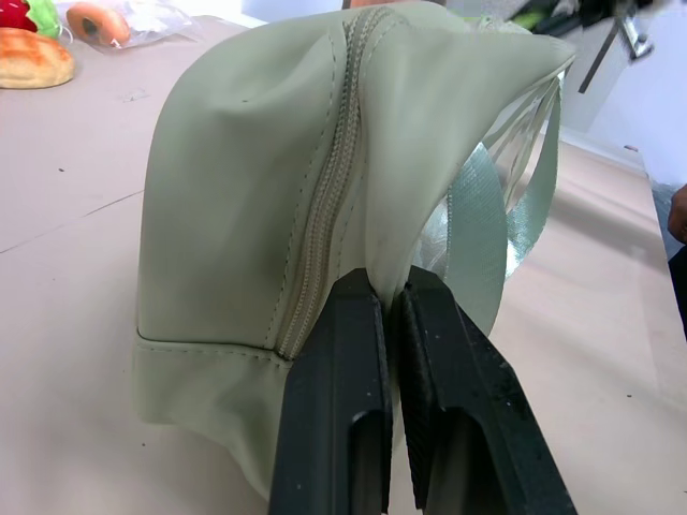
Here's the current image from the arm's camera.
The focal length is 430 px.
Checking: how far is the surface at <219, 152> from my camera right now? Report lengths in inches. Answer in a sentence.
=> Seen from the camera, the surface at <219, 152> lies at a depth of 4 in.
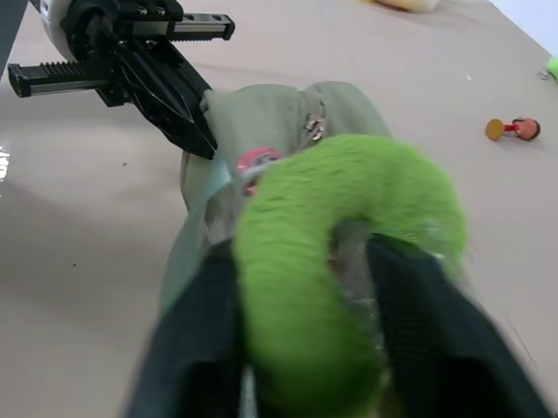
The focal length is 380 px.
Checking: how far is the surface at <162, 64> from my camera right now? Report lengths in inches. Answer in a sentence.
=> Seen from the camera, the surface at <162, 64> lies at a depth of 7 in.
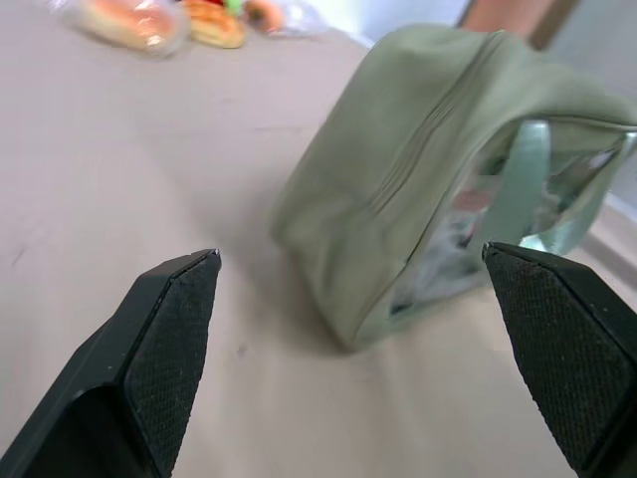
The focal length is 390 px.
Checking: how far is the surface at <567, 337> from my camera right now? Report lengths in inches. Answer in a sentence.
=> Seen from the camera, the surface at <567, 337> lies at a depth of 3 in.
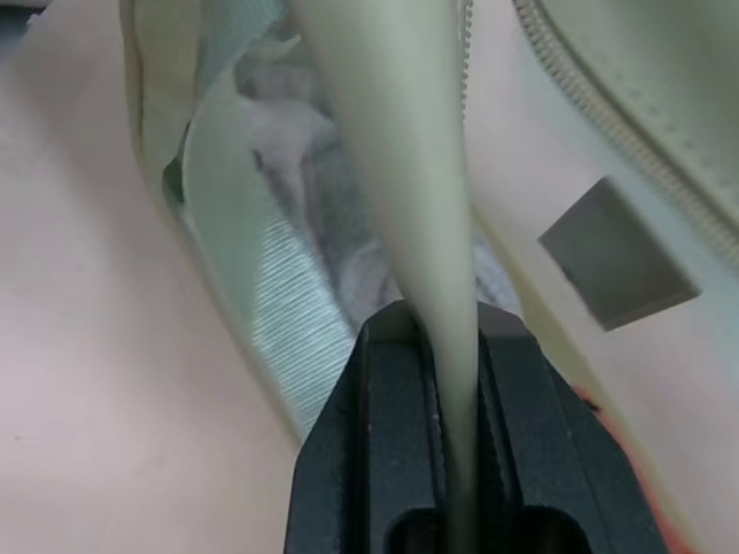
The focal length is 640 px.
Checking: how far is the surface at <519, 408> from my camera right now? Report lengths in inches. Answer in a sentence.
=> Seen from the camera, the surface at <519, 408> lies at a depth of 3 in.
